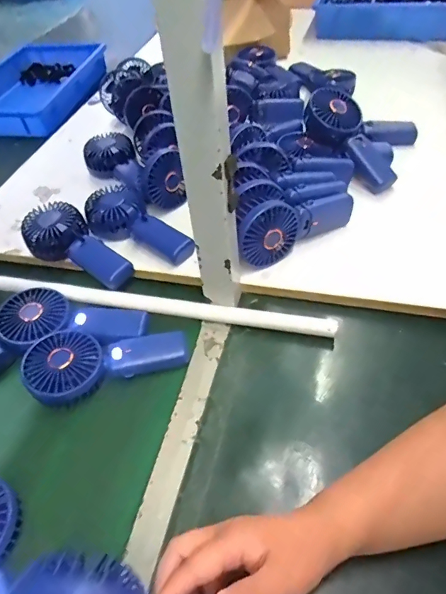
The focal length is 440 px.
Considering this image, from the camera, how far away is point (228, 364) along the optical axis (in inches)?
20.05

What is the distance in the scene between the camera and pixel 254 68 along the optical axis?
873mm

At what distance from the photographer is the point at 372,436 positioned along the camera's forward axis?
445 mm

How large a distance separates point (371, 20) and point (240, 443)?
1.058 meters

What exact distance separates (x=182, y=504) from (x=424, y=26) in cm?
114.1

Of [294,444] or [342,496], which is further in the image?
[294,444]

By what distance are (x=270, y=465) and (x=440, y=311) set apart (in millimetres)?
270

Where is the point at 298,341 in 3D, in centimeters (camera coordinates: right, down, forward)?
(9.0, 5.4, 52.2)

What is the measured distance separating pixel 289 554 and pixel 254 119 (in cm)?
69.3

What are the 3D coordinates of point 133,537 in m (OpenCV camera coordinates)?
(-0.081, 0.218, 0.398)

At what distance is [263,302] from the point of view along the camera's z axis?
566mm

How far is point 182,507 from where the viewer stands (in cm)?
40.4

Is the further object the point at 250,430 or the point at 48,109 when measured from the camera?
the point at 48,109

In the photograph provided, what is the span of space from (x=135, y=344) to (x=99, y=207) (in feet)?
0.737

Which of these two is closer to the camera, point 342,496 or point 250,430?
point 342,496

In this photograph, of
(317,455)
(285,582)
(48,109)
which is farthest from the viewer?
(48,109)

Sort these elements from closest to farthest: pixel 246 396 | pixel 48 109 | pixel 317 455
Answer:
pixel 317 455
pixel 246 396
pixel 48 109

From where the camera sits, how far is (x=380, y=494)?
0.340m

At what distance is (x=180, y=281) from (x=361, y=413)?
0.278 meters

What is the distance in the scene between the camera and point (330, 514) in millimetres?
334

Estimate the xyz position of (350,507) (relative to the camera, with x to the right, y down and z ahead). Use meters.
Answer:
(0.098, 0.162, 0.336)

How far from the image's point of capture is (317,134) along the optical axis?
2.226 ft

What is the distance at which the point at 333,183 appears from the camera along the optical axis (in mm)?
608
